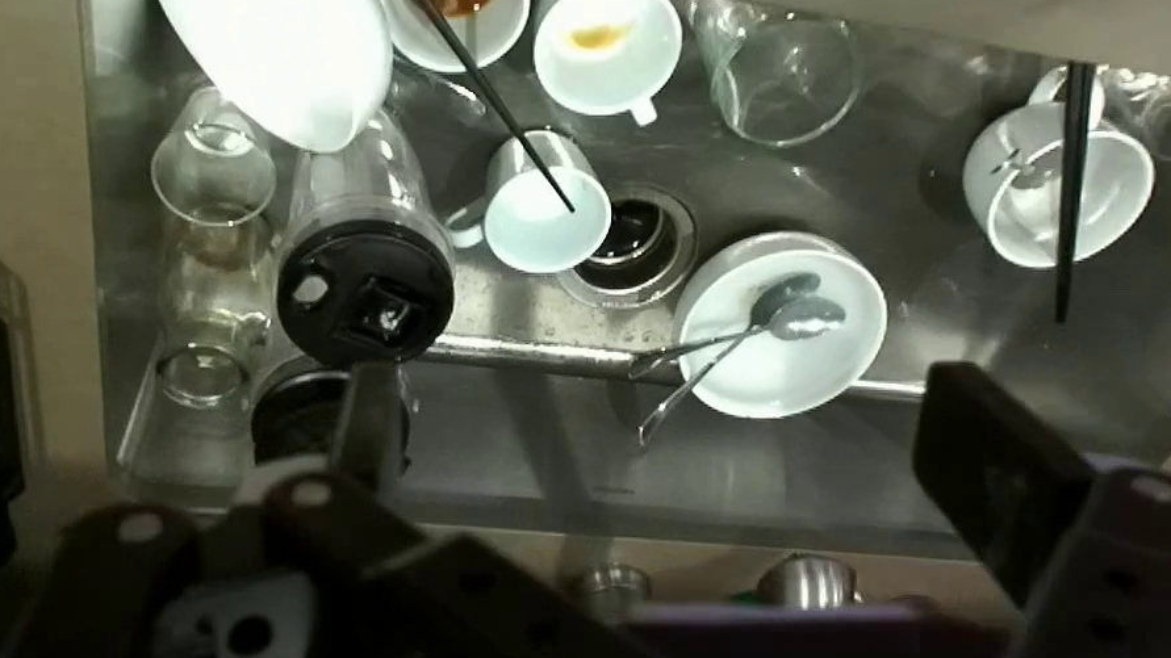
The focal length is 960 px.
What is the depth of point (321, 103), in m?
0.574
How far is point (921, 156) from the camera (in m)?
0.746
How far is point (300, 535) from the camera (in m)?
0.109
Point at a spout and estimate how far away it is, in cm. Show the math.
Pixel: (807, 581)
Edge pixels: (758, 581), (856, 581)
Span in the image = 856 - 758 = 98 px
Actual span ≈ 4.8 cm
Distance = focal length × actual span / span in the image = 960 × 4.8 / 98 = 47.0 cm
